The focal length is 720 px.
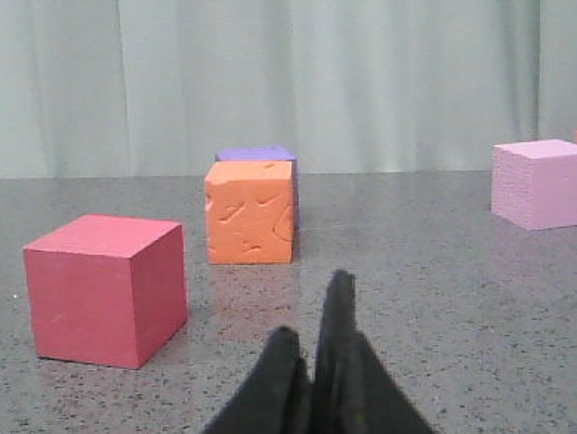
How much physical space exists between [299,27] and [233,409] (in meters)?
0.704

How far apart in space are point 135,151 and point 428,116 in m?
0.321

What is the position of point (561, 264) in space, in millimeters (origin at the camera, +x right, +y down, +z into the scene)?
(189, 33, 494)

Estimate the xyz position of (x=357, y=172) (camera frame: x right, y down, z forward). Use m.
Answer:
(0.075, -0.049, 0.789)

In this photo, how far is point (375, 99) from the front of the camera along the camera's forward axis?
77.2 centimetres

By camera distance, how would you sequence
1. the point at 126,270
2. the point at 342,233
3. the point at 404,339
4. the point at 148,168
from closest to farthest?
the point at 126,270 < the point at 404,339 < the point at 342,233 < the point at 148,168

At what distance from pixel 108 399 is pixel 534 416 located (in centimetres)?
19.5

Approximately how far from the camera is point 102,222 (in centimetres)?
41.0

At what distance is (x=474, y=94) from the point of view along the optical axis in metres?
0.761

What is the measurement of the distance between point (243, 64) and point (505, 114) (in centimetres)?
28.4

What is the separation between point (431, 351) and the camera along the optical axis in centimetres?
37.7

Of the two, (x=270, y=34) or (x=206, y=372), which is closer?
(x=206, y=372)

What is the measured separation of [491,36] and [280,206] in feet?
1.213

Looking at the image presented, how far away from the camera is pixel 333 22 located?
755mm

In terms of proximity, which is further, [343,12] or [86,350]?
[343,12]

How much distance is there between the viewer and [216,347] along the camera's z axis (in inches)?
15.48

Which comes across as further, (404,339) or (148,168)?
(148,168)

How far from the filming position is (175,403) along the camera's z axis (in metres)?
0.340

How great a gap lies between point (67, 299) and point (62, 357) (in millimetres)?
34

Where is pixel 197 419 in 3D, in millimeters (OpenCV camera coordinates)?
(-40, 90, 325)

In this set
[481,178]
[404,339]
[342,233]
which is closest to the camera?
[404,339]

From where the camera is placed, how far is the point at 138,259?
36.5 cm

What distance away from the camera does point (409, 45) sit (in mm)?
753
